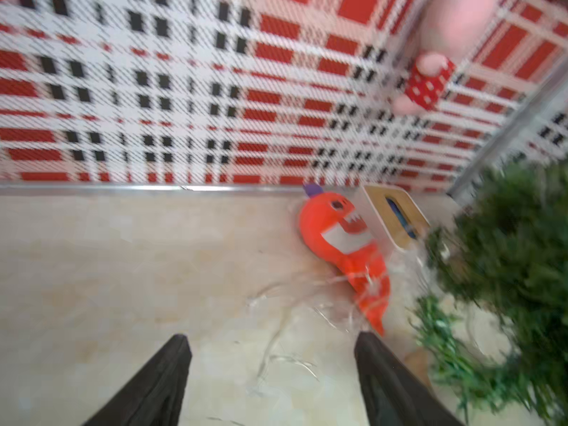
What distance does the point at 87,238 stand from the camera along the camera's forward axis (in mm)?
331

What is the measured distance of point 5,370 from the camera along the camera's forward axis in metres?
0.220

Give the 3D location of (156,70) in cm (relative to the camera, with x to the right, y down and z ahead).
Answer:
(-19.2, -19.9, 34.5)

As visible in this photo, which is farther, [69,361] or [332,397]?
[332,397]

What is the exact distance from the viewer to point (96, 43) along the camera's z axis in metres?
0.300

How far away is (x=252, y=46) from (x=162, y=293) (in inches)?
14.36

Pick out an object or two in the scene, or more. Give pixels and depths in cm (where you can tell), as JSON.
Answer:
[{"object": "white box", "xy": [396, 217], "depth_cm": 49.2}, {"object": "orange plush toy", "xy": [344, 243], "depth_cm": 37.5}, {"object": "string light", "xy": [272, 339]}]

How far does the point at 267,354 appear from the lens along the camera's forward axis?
305 mm

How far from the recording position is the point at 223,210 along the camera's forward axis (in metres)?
0.447

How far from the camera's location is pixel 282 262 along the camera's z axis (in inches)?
15.90

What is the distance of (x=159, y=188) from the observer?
1.474ft

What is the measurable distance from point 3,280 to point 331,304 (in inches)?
16.75

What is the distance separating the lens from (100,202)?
0.378 m

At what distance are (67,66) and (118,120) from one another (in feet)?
0.277

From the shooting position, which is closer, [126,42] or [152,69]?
[126,42]

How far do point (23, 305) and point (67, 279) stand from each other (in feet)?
0.143

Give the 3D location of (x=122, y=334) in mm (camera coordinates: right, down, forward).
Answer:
(-188, 132, 269)
